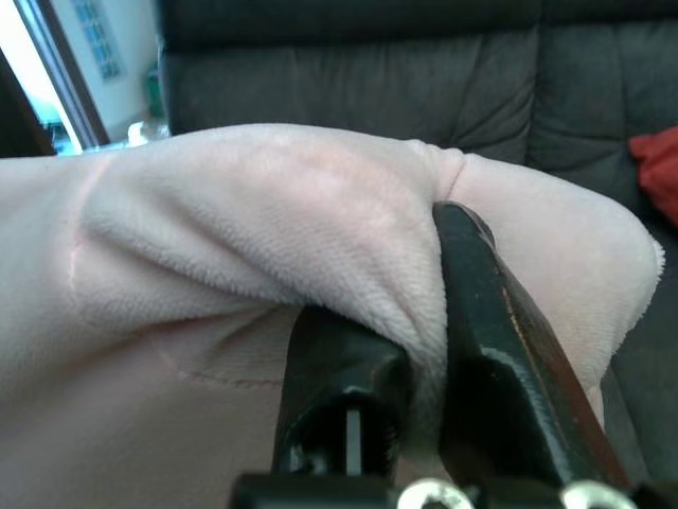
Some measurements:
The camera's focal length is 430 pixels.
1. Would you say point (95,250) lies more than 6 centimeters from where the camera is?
yes
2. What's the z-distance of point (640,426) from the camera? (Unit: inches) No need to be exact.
~17 inches
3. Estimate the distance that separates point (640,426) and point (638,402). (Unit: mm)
~26 millimeters
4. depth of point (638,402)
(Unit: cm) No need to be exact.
~44 centimeters
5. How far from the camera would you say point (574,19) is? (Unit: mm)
~754 millimeters
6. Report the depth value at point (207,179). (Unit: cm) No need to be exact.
~7 centimeters
